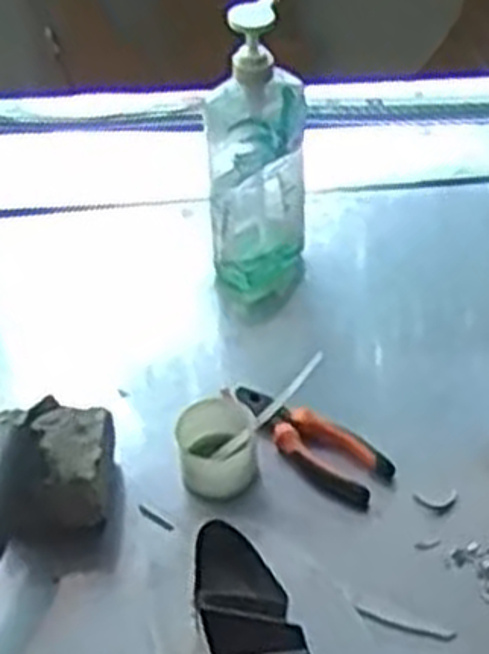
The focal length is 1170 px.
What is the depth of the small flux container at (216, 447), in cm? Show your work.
Opposite edges: (220, 393), (220, 502)
Real span ~ 9.2 cm
Span in pixels = 502 - 393 = 109 px
Distance = focal length * real span / span in pixels = 1170 * 9.2 / 109 = 98.8 cm
